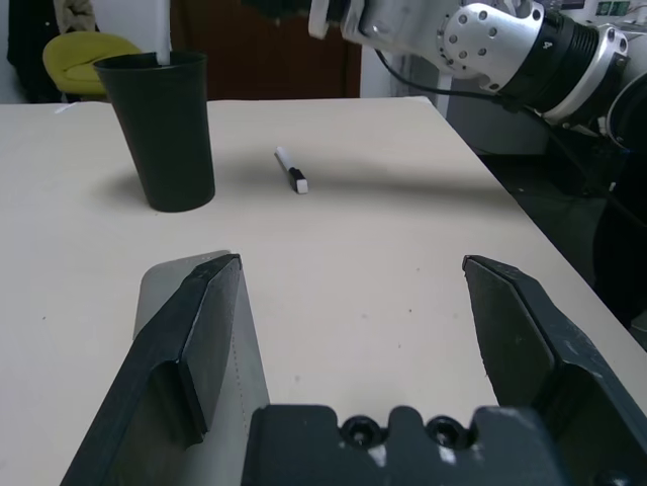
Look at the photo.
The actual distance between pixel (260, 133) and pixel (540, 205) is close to 189.4 cm.
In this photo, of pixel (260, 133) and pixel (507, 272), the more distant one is pixel (260, 133).
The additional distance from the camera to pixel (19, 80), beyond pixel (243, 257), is 153.2 cm.
